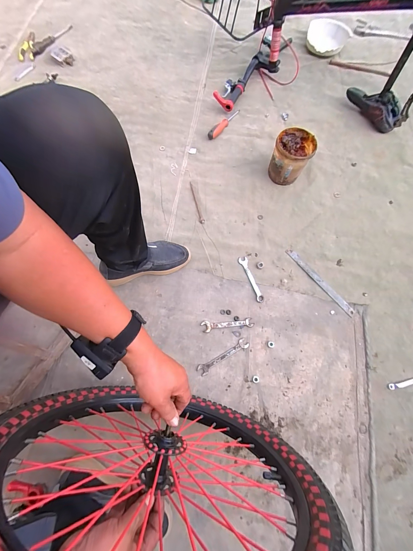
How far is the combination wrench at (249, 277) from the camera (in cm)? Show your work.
Edge pixels: (241, 257), (263, 302)
Real size across the view ~ 15.1 cm
Size in the image = sqrt((263 - 241)**2 + (302 - 257)**2) = 50 px
Focal length ~ 230 px
Distance from the camera = focal length * real size / size in the image = 230 * 15.1 / 50 = 69.5 cm
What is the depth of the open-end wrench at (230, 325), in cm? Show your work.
Edge pixels: (200, 326), (254, 323)
Real size across the view ~ 15.5 cm
Size in the image = sqrt((254 - 200)**2 + (326 - 323)**2) = 54 px
Distance from the camera = focal length * real size / size in the image = 230 * 15.5 / 54 = 66.0 cm
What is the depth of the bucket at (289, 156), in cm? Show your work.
Edge pixels: (304, 129), (276, 184)
Real size across the view ~ 20.3 cm
Size in the image = sqrt((304 - 276)**2 + (184 - 129)**2) = 62 px
Distance from the camera = focal length * real size / size in the image = 230 * 20.3 / 62 = 75.3 cm
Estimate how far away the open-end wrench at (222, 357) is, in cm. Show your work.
Edge pixels: (199, 371), (246, 341)
Real size across the view ~ 15.4 cm
Size in the image = sqrt((246 - 199)**2 + (371 - 341)**2) = 56 px
Distance from the camera = focal length * real size / size in the image = 230 * 15.4 / 56 = 63.2 cm
